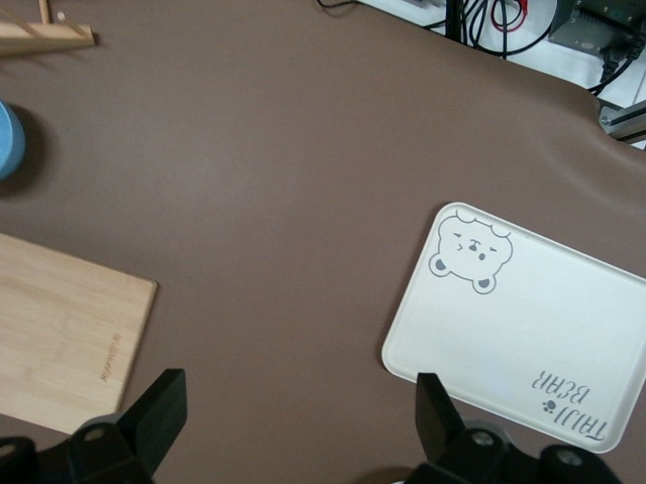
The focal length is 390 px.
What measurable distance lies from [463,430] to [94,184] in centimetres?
59.4

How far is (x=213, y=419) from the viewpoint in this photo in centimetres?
56.3

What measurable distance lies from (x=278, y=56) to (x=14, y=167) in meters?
0.393

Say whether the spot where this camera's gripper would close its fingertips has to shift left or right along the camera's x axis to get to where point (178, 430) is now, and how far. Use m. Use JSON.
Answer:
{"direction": "left", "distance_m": 0.046}

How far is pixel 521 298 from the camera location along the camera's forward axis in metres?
0.577

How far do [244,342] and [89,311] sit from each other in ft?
0.723

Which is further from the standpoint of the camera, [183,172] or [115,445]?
[183,172]

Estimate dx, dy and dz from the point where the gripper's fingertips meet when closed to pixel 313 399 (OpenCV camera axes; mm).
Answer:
(-8, 162, 404)

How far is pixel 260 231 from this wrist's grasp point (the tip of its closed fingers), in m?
0.417

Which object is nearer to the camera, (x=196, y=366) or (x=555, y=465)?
(x=555, y=465)

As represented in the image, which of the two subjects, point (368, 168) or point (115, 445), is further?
point (368, 168)

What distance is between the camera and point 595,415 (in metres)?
0.582

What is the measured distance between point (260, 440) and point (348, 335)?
0.199 meters

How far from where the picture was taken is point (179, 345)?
56.1cm

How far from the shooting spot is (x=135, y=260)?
0.557 m

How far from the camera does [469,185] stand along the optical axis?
575mm

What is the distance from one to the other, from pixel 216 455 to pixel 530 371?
1.567ft

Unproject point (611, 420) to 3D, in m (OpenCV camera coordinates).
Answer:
(0.429, 0.263, 0.584)

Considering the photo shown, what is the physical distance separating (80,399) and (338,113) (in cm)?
54.8

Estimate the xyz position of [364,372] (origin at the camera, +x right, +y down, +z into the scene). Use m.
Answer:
(0.057, 0.185, 0.571)

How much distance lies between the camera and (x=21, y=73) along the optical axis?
1.803 feet

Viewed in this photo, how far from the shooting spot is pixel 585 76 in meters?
0.589

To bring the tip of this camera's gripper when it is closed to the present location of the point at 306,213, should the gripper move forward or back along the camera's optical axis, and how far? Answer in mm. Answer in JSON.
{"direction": "forward", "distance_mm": 402}

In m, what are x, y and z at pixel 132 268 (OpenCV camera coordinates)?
(-0.277, 0.032, 0.557)

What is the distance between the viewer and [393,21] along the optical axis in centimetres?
56.8
